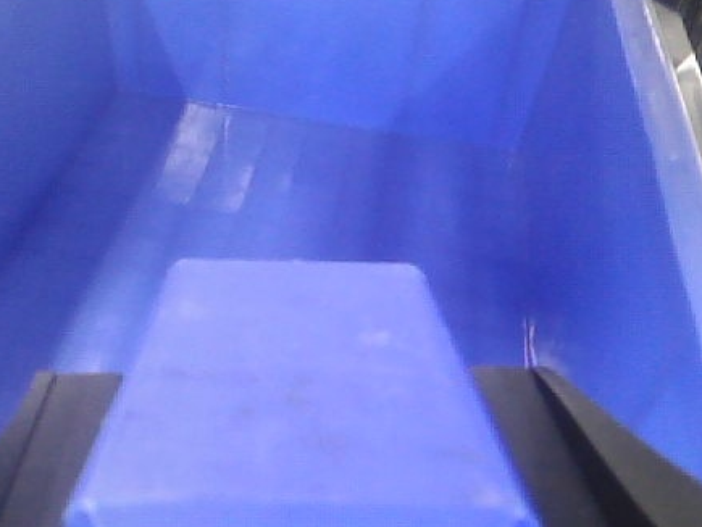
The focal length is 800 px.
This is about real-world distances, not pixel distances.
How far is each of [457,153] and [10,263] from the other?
0.32 meters

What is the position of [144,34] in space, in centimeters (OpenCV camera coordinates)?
(-15.1, -16.8, 56.9)

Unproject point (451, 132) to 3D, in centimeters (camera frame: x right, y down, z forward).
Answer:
(7.4, -9.8, 59.8)

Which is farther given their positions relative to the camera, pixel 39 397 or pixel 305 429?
pixel 39 397

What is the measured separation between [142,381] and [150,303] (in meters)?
0.38

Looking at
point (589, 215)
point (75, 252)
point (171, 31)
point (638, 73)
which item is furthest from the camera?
point (171, 31)

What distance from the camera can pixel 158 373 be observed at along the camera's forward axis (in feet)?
0.28

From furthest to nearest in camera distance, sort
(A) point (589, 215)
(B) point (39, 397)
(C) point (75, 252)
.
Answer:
(C) point (75, 252), (A) point (589, 215), (B) point (39, 397)

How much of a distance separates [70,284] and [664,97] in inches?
12.91

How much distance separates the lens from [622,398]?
0.32 meters

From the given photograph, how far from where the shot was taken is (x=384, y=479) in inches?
2.81

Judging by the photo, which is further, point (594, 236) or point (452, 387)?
point (594, 236)

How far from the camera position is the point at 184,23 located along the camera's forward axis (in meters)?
0.56

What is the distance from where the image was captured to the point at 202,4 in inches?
21.66

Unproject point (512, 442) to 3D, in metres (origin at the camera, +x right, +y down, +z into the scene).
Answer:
(0.018, 0.020, 0.094)

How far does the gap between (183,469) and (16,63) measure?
0.43 m

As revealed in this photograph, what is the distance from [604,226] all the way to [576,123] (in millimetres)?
100

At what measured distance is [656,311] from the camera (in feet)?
0.98

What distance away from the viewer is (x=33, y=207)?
1.606ft

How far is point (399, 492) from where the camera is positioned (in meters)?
0.07

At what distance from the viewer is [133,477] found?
0.227ft

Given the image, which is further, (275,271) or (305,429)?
(275,271)

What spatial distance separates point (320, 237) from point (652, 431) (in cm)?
26.9
